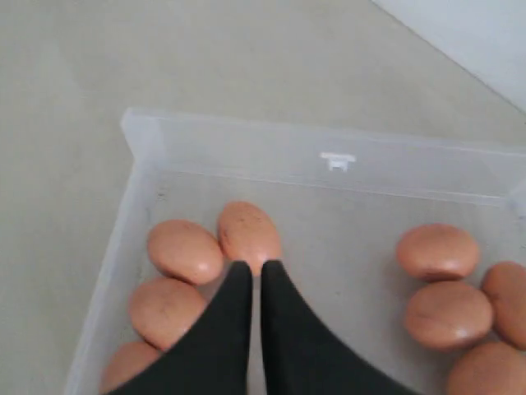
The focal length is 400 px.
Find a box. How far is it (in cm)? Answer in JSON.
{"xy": [342, 192], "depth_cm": 37.3}
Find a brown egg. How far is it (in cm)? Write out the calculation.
Pixel: (448, 314)
Endpoints: (448, 281), (448, 350)
Apparent span = 350 - 281 = 69 px
Actual span ≈ 4.4 cm
Depth = focal length × actual span / apparent span = 400 × 4.4 / 69 = 25.5 cm
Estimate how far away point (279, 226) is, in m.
0.348
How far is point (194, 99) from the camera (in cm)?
43.9
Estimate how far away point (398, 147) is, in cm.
32.4
